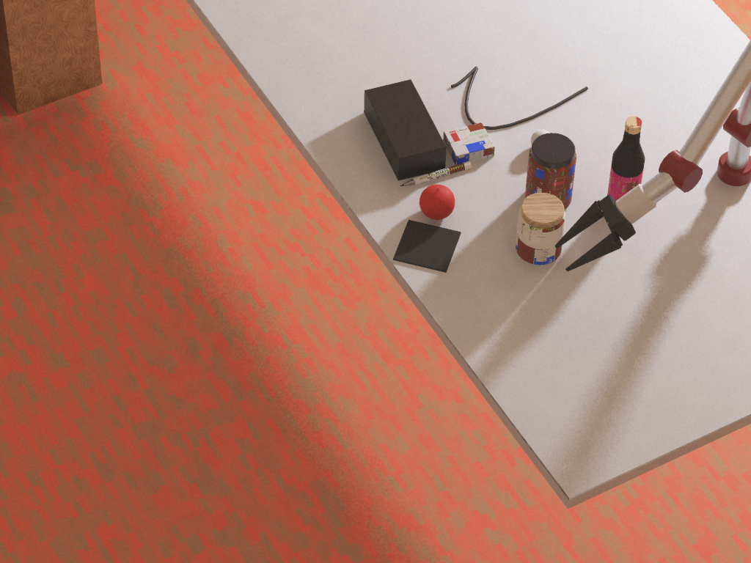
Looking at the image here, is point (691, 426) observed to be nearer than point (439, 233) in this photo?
Yes

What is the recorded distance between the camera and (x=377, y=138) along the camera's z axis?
15.228ft

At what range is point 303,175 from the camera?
575.6 cm

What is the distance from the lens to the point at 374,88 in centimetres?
464.7

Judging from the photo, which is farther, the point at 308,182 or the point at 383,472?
the point at 308,182

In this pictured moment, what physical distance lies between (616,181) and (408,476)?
3.346ft

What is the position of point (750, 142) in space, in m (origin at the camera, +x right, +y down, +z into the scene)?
(0.701, -0.260, 4.494)

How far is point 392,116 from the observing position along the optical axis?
4597 millimetres

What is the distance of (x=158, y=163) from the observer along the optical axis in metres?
5.772

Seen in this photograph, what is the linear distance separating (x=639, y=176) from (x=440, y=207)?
1.219 feet

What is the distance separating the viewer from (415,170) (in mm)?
4567

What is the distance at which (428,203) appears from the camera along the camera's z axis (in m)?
4.467

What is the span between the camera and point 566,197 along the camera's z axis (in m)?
4.499

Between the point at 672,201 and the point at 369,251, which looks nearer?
the point at 672,201

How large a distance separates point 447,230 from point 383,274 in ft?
3.540

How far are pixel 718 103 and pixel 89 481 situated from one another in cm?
169.1

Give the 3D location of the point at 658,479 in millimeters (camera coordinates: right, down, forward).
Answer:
(610, 428, 5186)
